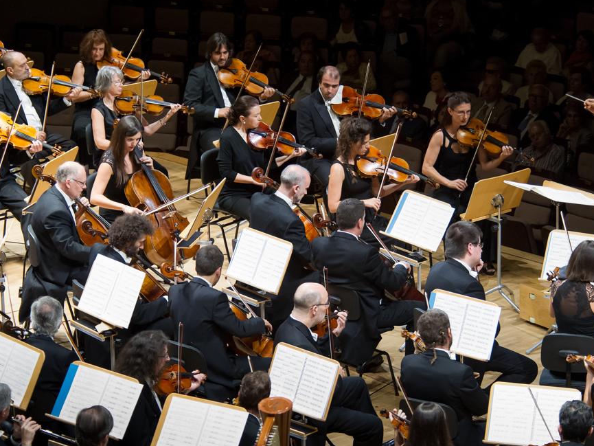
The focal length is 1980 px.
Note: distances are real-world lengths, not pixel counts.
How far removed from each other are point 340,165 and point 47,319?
3935mm

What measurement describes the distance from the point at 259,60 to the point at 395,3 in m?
1.81

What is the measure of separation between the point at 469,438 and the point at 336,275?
2.00 m

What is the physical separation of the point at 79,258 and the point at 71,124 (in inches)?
351

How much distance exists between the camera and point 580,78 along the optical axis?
1751 centimetres

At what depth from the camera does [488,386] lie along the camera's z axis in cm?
1169

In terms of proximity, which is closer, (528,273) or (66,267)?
(66,267)

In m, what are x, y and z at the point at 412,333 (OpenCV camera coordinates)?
(0.57, 0.54, 9.70)

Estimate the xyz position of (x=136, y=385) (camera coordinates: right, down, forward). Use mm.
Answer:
(-721, 731, 8921)

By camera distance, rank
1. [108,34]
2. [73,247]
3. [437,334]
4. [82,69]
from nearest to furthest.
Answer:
[437,334] < [73,247] < [82,69] < [108,34]

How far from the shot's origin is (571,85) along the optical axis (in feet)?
57.7

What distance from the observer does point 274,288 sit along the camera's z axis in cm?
1097

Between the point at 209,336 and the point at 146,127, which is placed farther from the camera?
the point at 146,127

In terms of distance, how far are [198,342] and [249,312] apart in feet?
2.90

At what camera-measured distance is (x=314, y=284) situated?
10038mm

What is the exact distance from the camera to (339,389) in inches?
384

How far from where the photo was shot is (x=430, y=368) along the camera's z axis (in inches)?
371

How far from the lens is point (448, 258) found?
1116 centimetres

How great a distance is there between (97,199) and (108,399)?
4.24 metres

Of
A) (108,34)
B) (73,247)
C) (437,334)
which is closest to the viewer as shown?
(437,334)

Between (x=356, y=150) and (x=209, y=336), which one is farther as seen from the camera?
(x=356, y=150)

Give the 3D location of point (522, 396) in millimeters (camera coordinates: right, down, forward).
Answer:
(1032, 793, 9052)

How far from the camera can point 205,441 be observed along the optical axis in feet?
27.5
